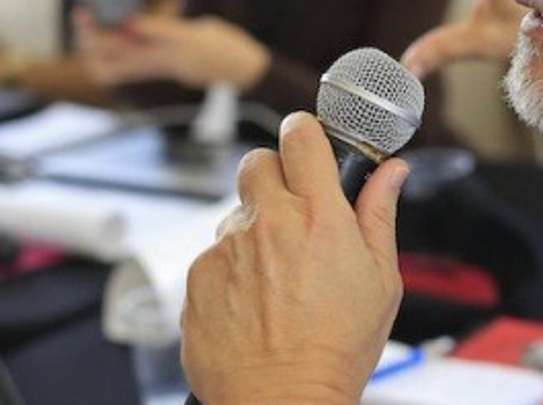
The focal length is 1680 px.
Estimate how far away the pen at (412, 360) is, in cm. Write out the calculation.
Opposite edges: (370, 376), (455, 340)
Real size across the line of sight ≈ 8.8 cm
Apparent size = √((455 − 370)² + (376 − 340)²) = 92 px
Distance from the camera = focal length × real size / apparent size = 1680 × 8.8 / 92 = 160.7 cm
